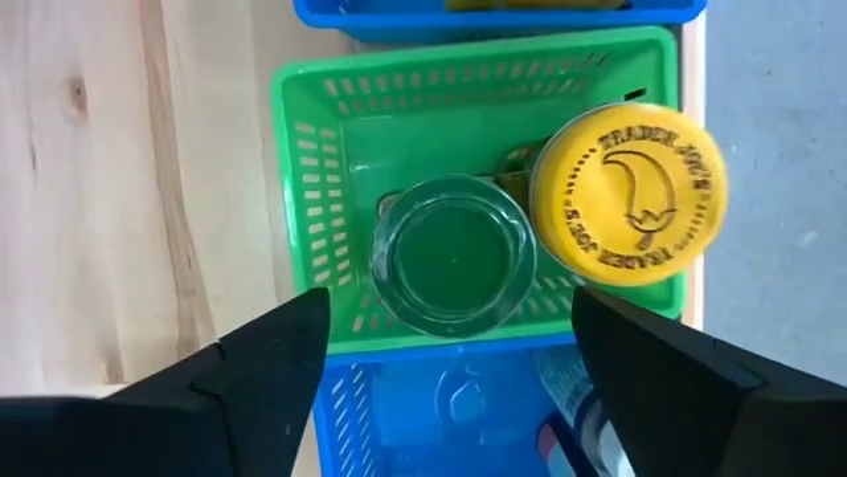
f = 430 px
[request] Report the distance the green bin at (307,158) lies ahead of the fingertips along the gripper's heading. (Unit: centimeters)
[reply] Along the tool axis, the green bin at (307,158) sits beyond the tool tip by 8.1cm.
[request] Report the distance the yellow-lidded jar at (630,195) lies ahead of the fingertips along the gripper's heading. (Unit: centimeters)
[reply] Along the tool axis, the yellow-lidded jar at (630,195) sits beyond the tool tip by 1.3cm.
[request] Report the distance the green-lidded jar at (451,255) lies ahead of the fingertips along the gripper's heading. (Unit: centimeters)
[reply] Along the tool axis, the green-lidded jar at (451,255) sits beyond the tool tip by 1.0cm.
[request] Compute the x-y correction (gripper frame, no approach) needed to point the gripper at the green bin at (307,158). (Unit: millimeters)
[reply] To center the green bin at (307,158) on the tool axis, the gripper moves 58mm left and 23mm up.
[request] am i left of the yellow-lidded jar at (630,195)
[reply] Yes.
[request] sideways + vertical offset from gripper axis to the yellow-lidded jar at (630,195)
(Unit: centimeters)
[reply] Aligning the claw with the yellow-lidded jar at (630,195) in the gripper's frame takes 4.4cm right and 2.6cm up.
